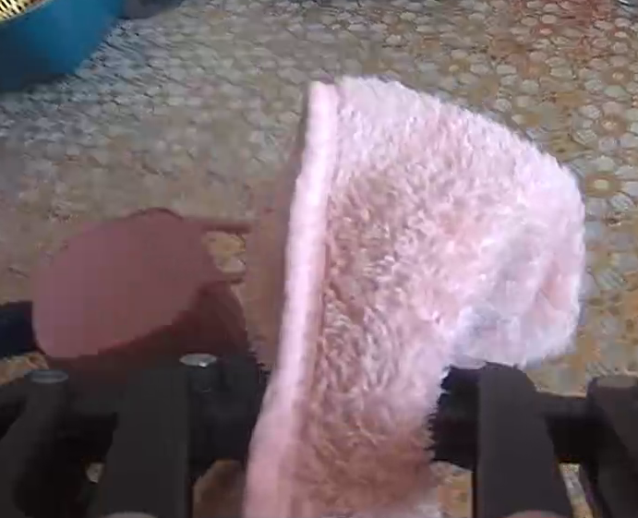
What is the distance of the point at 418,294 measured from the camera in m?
0.104

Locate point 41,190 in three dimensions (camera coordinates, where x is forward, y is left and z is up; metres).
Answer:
(0.421, 0.181, 0.041)

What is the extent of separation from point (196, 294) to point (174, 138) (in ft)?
0.863

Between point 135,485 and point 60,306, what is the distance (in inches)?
5.25

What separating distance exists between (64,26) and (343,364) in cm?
47.7

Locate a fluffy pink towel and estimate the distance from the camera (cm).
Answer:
(415, 263), 10.5 cm

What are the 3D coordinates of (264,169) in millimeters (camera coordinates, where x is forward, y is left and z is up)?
(378, 30, 49)

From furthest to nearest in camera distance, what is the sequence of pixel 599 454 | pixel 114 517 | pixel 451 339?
pixel 451 339, pixel 599 454, pixel 114 517

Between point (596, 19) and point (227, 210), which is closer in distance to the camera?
point (227, 210)

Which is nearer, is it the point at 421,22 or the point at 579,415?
the point at 579,415

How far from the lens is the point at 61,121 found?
1.564 ft

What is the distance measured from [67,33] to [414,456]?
0.496 meters

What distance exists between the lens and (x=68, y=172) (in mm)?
427

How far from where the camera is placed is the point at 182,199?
0.379 metres

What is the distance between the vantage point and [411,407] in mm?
97

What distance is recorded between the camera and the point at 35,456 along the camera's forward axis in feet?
0.235

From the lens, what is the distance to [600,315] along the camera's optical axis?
0.856 feet

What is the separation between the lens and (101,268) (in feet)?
0.641
